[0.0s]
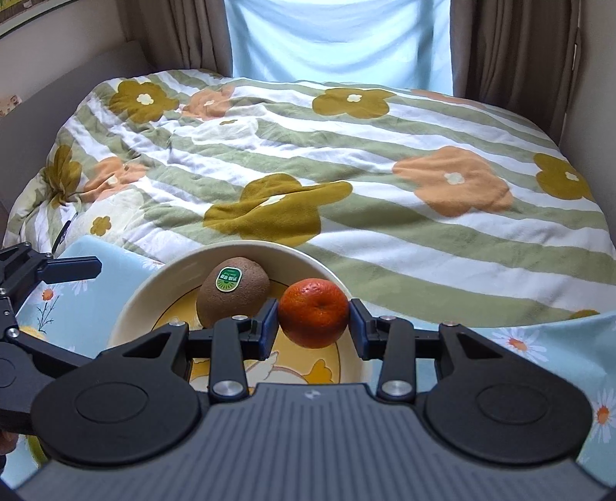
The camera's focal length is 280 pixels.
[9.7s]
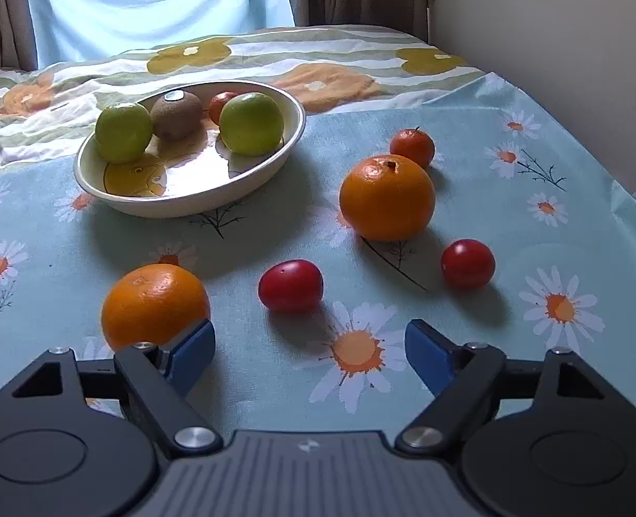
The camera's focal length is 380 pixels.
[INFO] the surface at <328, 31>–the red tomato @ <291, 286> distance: 114.5 cm
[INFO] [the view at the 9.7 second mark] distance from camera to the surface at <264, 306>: 22.0 cm
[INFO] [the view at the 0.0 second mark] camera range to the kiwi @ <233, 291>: 19.8 cm
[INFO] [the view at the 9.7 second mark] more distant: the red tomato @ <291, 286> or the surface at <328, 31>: the surface at <328, 31>
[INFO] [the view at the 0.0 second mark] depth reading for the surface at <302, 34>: 115.0 cm
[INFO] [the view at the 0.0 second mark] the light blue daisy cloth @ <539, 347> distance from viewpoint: 18.2 cm
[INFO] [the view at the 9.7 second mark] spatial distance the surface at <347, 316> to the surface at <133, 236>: 16.4 cm
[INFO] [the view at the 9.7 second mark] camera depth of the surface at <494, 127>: 36.3 cm
